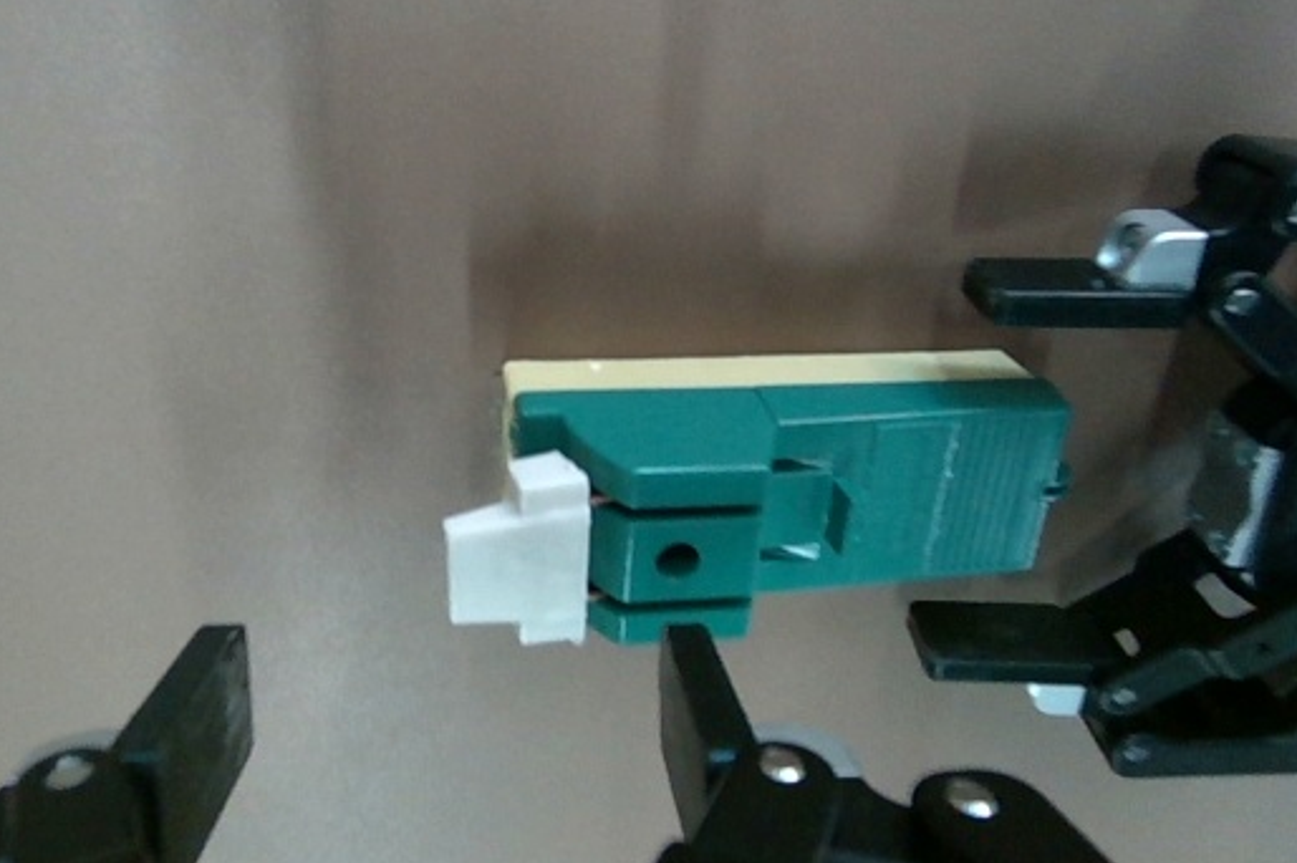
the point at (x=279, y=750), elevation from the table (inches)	0.0
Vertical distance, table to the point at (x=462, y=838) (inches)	0.0
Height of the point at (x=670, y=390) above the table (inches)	0.7
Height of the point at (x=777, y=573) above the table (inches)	1.2
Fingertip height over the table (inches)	2.8
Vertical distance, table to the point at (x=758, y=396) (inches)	0.8
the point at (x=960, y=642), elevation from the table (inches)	1.1
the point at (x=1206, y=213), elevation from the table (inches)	1.2
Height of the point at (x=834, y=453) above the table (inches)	1.2
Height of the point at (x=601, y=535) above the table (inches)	1.7
